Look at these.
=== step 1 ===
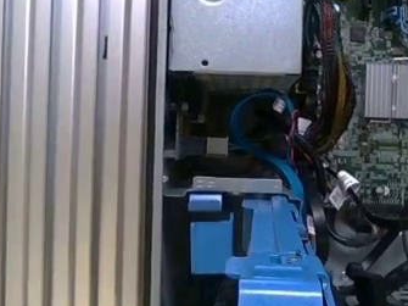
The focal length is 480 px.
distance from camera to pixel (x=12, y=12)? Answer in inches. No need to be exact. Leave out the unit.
16
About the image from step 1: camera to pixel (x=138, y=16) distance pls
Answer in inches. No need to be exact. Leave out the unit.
16
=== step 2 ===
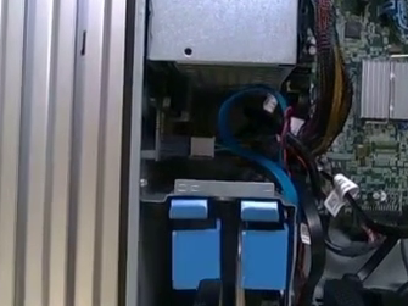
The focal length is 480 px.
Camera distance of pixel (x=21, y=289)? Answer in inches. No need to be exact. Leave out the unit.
15
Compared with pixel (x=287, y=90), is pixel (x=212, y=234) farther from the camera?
no
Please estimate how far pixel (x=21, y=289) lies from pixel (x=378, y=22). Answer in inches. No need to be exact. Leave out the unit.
13
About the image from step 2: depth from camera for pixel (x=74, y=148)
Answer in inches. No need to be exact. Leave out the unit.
15
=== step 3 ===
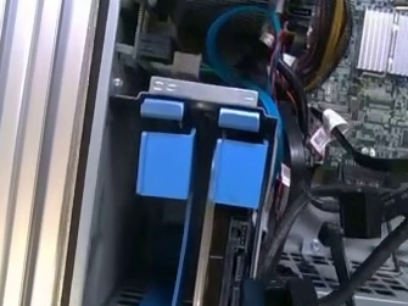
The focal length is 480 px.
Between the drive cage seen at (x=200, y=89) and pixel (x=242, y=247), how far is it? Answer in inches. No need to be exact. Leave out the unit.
3
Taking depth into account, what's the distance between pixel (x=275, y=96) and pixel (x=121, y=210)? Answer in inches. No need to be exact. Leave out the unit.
4
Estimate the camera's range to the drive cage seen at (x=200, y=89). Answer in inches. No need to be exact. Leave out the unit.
8
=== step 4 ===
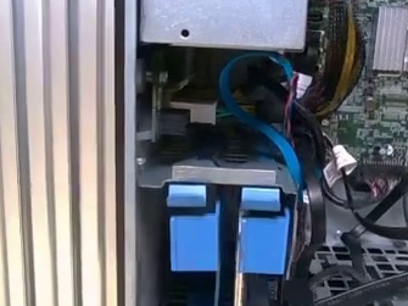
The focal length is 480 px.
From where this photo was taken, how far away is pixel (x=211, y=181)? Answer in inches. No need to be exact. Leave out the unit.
8
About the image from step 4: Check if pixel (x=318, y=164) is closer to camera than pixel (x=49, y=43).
yes
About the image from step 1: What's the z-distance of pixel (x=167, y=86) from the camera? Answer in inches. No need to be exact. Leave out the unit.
9
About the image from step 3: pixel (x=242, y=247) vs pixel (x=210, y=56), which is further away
pixel (x=210, y=56)
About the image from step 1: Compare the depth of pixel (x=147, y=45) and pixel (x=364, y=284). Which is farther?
pixel (x=147, y=45)
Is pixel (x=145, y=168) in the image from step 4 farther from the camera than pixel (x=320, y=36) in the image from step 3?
no
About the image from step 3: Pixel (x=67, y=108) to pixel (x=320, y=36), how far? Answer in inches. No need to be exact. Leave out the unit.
8
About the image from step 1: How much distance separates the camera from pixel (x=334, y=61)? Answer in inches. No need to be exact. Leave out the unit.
11
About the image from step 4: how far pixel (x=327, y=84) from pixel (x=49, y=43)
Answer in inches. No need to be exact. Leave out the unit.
8
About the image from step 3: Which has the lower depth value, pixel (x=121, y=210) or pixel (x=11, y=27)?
pixel (x=121, y=210)
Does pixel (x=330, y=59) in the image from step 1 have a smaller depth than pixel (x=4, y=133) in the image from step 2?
yes
